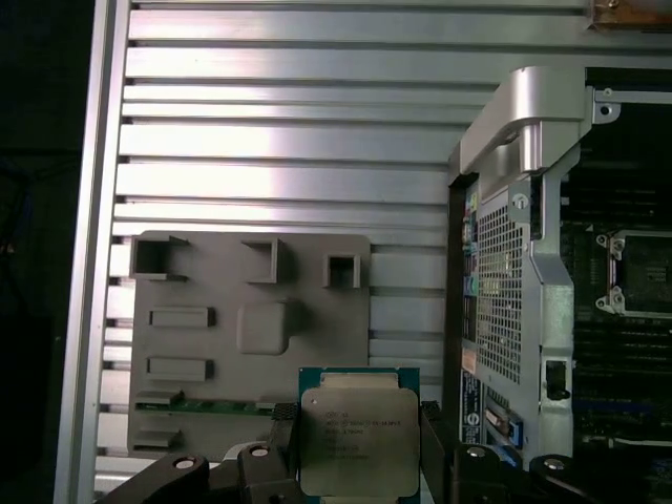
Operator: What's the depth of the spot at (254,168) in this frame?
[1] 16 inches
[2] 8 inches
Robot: 1
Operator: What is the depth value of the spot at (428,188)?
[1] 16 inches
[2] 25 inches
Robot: 1
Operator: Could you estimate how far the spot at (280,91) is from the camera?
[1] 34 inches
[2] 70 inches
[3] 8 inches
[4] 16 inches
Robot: 4
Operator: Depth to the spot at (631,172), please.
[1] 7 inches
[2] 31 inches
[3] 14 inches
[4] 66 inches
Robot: 3
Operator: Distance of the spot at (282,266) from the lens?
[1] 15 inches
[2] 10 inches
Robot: 1
